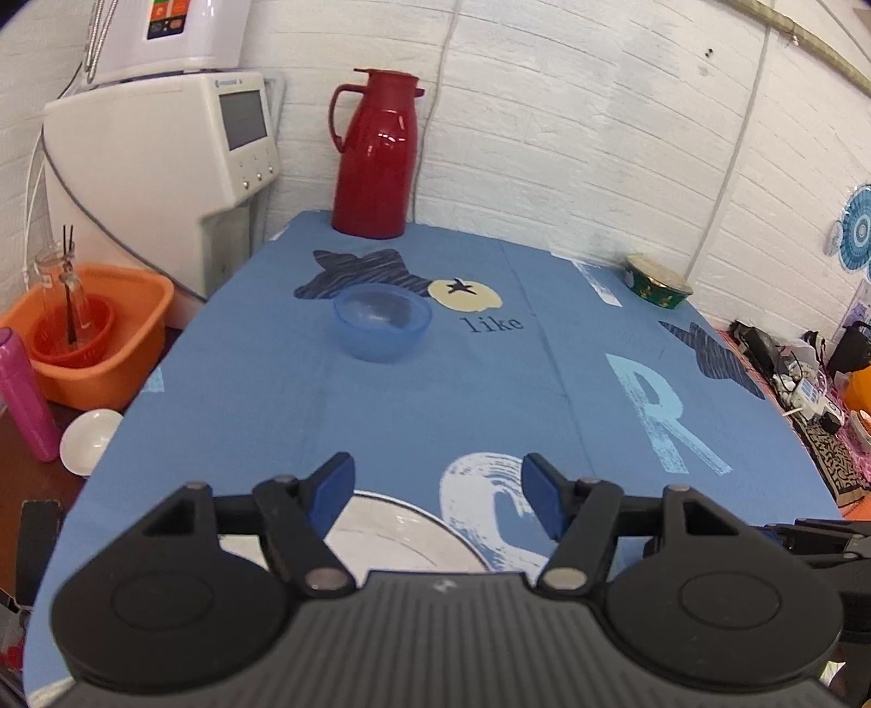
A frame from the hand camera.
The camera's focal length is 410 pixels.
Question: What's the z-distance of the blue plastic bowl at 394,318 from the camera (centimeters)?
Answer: 45.4 cm

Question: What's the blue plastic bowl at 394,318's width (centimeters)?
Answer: 9.6 cm

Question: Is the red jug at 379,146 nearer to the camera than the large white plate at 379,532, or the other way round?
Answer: the large white plate

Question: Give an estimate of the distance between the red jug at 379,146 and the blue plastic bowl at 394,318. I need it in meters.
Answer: 0.338 m

